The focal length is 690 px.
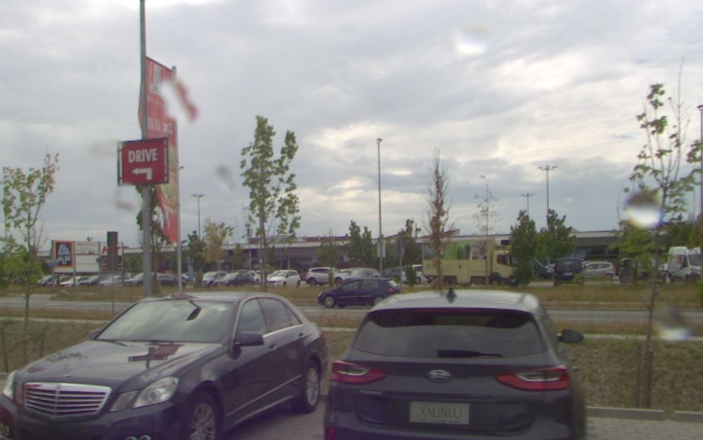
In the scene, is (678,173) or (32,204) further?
(32,204)

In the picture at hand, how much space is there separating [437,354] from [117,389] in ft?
8.21

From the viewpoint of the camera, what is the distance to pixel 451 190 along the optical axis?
2223 centimetres

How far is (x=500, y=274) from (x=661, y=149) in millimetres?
36850

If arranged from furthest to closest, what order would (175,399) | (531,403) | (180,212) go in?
(180,212) → (175,399) → (531,403)

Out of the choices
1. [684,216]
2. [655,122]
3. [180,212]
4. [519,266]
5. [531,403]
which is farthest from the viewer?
[519,266]

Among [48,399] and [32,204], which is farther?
[32,204]

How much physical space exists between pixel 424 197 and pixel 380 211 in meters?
29.1

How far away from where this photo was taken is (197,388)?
5.43 metres

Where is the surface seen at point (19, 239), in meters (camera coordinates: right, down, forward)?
(-8.75, 0.46, 17.28)

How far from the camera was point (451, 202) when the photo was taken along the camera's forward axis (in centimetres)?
2221

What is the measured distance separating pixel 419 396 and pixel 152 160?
7019mm

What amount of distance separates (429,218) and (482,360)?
18.0 meters

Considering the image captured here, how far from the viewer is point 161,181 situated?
10.2 meters

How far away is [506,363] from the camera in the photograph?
14.1 feet

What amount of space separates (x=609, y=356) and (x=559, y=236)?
154 ft

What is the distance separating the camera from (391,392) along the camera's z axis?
4399mm

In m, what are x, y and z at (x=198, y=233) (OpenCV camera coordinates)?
(-13.24, 1.10, 58.37)

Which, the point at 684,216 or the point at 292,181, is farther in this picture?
the point at 292,181

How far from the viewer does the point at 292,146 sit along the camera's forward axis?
1371cm

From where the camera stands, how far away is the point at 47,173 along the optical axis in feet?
54.9

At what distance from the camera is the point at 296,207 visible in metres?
13.6

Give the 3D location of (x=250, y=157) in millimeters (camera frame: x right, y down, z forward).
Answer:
(-2084, -1204, 14053)
